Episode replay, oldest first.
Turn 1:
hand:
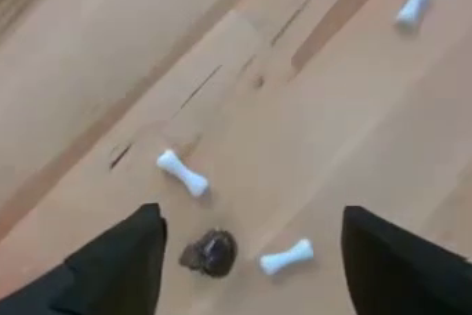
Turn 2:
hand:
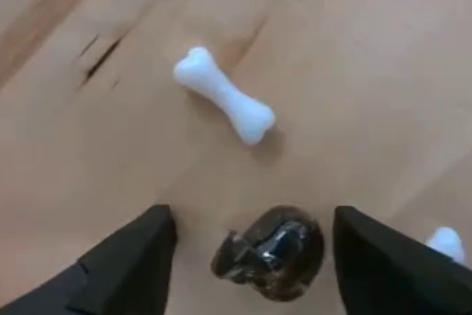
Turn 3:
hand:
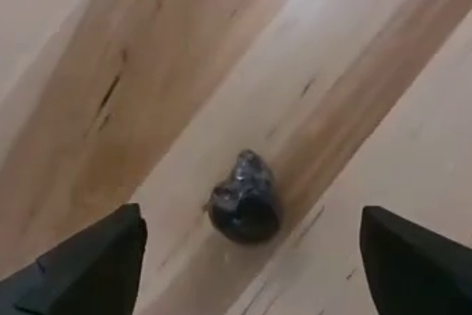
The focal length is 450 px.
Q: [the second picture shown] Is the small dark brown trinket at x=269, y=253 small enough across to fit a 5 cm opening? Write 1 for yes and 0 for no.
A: 1
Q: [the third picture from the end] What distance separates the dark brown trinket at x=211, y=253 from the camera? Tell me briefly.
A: The dark brown trinket at x=211, y=253 sits about 19.4 cm away.
